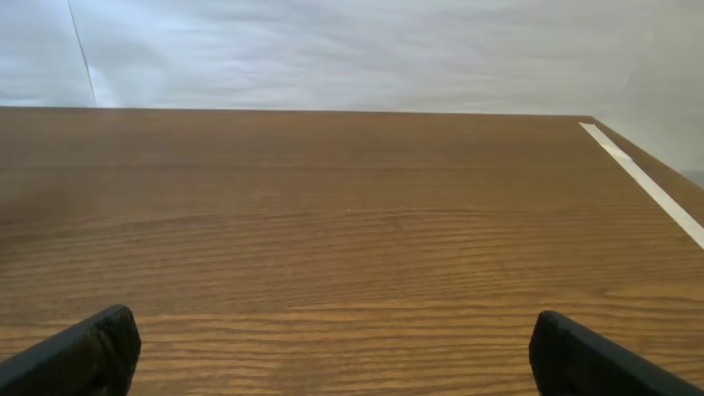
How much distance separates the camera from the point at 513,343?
0.303 metres

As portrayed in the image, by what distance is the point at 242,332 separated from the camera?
11.29 inches

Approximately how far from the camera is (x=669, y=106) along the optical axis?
70.4cm

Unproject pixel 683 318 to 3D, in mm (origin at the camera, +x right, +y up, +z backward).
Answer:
(273, -100, -341)

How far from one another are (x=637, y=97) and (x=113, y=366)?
821 millimetres

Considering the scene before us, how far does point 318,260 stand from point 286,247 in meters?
0.033

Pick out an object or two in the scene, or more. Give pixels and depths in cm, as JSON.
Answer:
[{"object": "white backdrop", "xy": [337, 41], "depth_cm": 56.6}]

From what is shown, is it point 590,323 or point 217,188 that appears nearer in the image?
point 590,323

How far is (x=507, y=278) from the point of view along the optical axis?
1.177 feet

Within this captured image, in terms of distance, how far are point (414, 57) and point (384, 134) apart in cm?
12.5

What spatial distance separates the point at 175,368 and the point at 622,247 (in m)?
0.420

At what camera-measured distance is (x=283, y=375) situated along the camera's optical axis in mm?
262

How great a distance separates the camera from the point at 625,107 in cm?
69.3

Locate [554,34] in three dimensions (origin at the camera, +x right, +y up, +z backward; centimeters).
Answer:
(29.4, 23.8, -60.3)

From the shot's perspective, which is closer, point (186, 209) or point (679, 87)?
point (186, 209)

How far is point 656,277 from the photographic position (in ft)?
1.246

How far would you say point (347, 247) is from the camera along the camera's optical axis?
372mm

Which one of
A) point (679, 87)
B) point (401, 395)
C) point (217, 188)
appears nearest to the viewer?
point (401, 395)
